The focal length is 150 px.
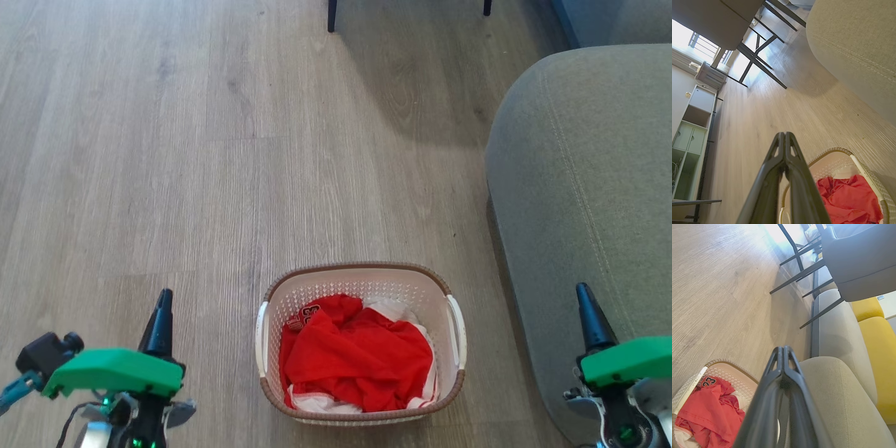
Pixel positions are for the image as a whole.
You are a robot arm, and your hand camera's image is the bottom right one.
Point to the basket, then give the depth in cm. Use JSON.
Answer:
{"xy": [682, 394], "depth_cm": 32.0}

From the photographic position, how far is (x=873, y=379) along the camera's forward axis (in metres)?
1.156

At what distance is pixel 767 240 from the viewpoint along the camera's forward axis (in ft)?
4.422

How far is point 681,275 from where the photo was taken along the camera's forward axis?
22.43 inches

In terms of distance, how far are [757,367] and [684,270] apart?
50.4 cm

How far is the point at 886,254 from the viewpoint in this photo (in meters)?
0.743

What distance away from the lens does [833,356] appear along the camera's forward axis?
1.030 m

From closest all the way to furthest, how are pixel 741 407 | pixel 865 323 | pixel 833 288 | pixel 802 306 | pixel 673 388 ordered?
pixel 673 388 < pixel 741 407 < pixel 802 306 < pixel 833 288 < pixel 865 323

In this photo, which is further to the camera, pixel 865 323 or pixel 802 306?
pixel 865 323

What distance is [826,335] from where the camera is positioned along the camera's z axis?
1213 millimetres

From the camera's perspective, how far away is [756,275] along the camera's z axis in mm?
996

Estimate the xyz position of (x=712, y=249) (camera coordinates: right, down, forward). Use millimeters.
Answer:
(-359, -437, 749)

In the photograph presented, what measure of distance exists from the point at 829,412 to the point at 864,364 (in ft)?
2.208

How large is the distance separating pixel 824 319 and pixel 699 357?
3.583 feet

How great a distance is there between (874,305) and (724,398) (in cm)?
218.6

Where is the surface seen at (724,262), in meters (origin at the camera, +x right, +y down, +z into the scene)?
(-0.311, -0.386, 0.785)

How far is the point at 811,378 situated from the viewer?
0.664 metres

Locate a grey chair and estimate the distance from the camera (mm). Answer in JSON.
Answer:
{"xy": [880, 255], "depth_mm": 754}

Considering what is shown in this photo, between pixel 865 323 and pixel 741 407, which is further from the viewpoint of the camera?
pixel 865 323
